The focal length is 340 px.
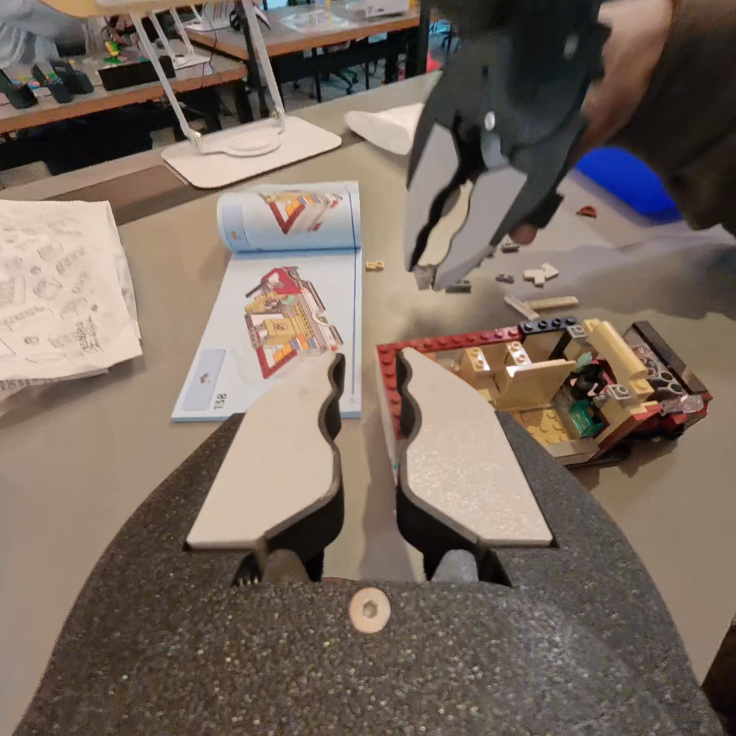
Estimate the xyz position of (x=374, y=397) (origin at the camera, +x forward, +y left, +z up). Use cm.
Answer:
(23.7, -0.5, -2.2)

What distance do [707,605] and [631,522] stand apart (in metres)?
0.043

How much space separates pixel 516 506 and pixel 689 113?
28.5 centimetres

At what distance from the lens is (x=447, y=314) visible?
11.25 inches

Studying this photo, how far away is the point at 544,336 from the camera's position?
0.191 meters

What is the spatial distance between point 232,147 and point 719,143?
0.527 meters

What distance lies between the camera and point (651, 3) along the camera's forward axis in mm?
185

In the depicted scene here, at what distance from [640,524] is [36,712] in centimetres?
23.9

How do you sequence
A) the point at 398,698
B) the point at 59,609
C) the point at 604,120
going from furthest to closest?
the point at 604,120 → the point at 59,609 → the point at 398,698

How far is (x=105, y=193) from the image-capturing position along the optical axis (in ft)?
1.446

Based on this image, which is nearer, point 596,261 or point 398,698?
point 398,698

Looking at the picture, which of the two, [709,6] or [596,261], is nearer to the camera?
[709,6]

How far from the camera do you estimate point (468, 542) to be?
0.203 feet

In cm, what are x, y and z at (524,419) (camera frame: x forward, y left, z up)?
(19.8, -9.3, -3.1)

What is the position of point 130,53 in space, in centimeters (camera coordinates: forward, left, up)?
(153.7, 102.6, 135.3)

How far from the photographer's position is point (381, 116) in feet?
1.582

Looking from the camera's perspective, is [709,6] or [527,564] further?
[709,6]

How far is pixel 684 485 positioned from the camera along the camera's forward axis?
0.192 metres

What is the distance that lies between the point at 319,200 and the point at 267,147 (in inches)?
9.99

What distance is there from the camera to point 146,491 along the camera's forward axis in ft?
0.657

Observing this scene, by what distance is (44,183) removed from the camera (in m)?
0.461

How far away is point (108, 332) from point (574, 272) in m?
0.392

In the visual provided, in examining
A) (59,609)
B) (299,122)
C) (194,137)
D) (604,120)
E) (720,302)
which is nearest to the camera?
(59,609)
